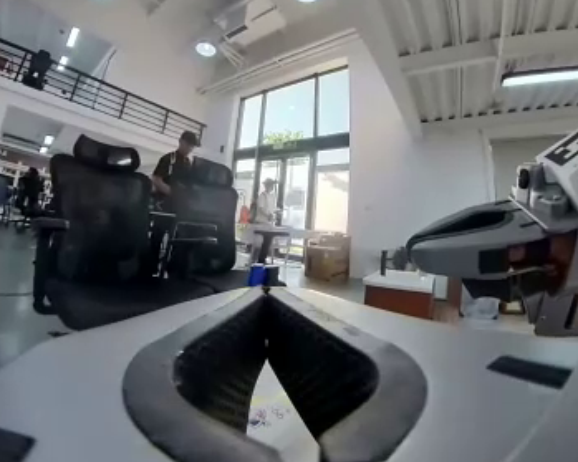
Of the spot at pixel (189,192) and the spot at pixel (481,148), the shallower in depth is the spot at pixel (189,192).
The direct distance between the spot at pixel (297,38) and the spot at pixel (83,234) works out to 18.9 ft.
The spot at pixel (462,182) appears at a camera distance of 12.1 ft.
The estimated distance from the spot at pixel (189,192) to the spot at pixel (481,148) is 14.6 ft.
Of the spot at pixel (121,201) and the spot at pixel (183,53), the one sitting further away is the spot at pixel (183,53).
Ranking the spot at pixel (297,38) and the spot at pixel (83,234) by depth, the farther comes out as the spot at pixel (297,38).
